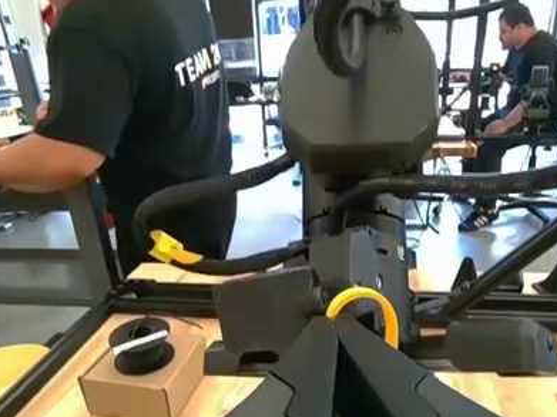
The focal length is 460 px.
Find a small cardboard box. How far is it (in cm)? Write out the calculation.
Pixel: (146, 399)
Edge pixels: (80, 379), (200, 379)
Span in the image = 200 - 80 = 120 px
Physical span: about 13.0 cm
Distance from the camera = focal length * physical span / span in the image = 460 * 13.0 / 120 = 49.8 cm
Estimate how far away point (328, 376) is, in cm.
7.3
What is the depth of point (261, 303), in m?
0.18
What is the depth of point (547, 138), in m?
2.26
